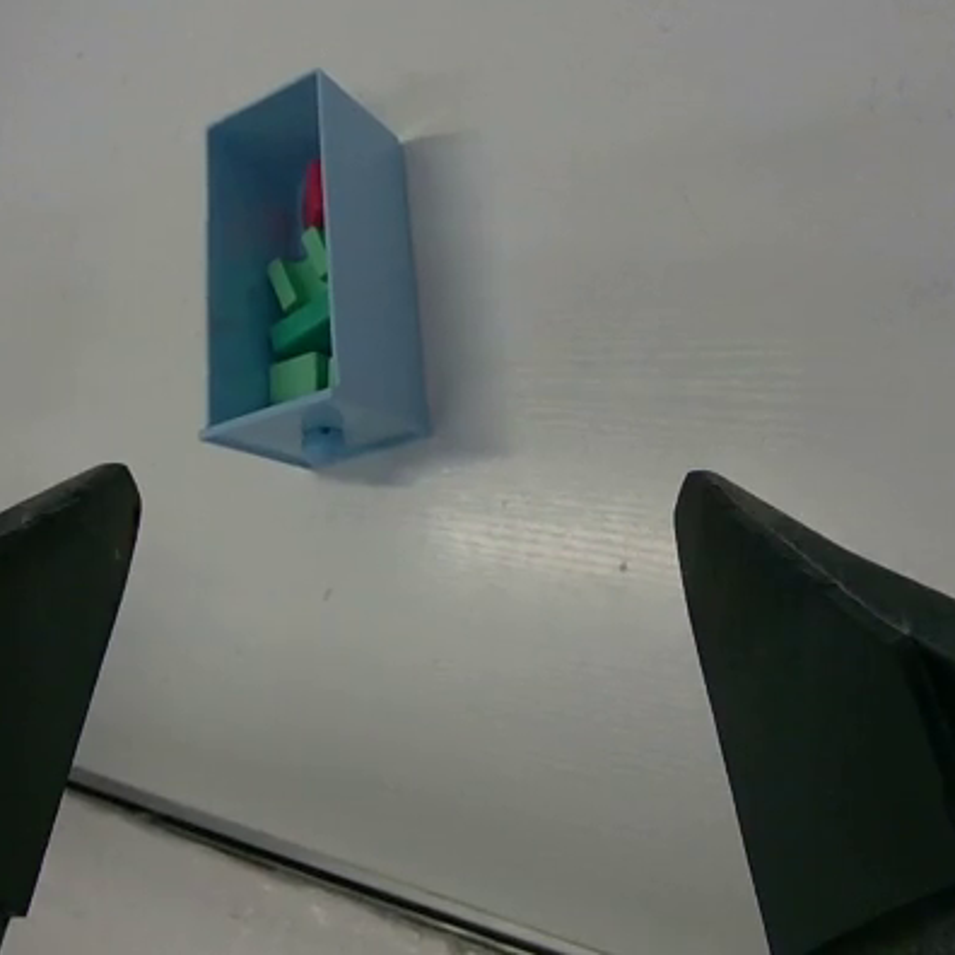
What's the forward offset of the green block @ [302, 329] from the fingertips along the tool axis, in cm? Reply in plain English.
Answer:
Approximately 22.3 centimetres.
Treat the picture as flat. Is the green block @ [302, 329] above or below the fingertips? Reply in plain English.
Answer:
In the picture, the green block @ [302, 329] is above the fingertips.
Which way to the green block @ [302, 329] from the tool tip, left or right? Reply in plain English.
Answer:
Confirmed: left.
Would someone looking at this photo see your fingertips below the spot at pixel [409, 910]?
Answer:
No.
